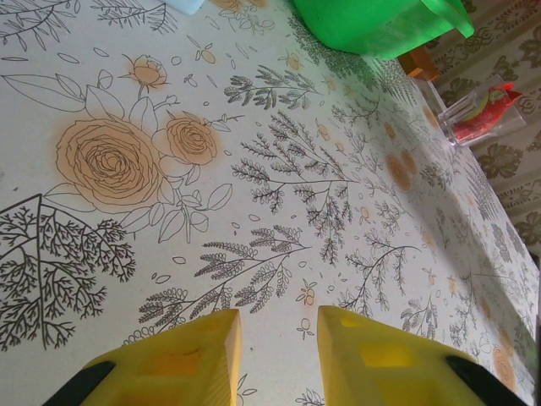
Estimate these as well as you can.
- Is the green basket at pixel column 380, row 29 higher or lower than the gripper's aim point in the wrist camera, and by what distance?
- 0.085 m up.
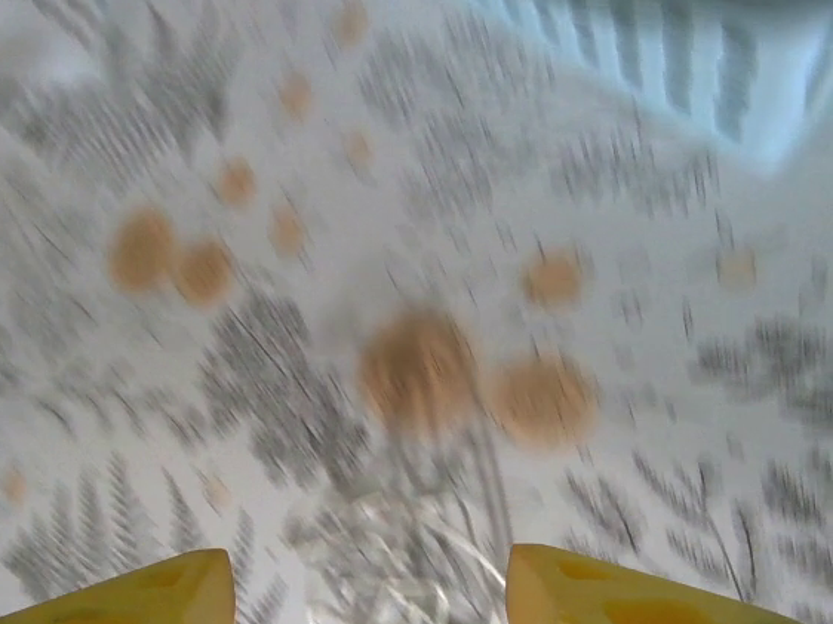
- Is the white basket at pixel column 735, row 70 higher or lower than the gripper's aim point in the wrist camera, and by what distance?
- 0.076 m up.
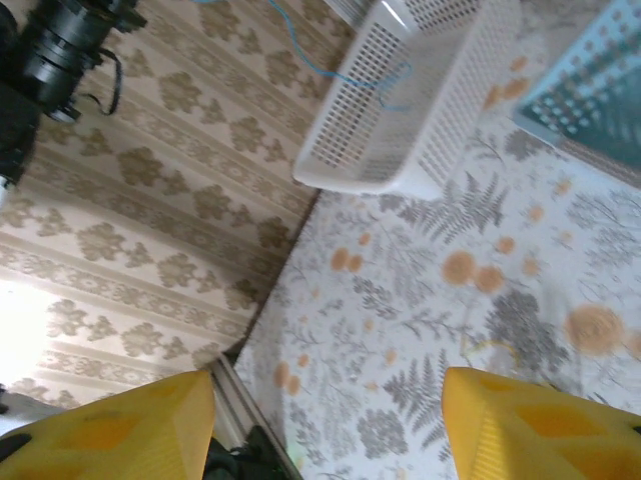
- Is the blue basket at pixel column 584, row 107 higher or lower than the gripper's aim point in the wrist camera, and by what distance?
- 0.029 m up.
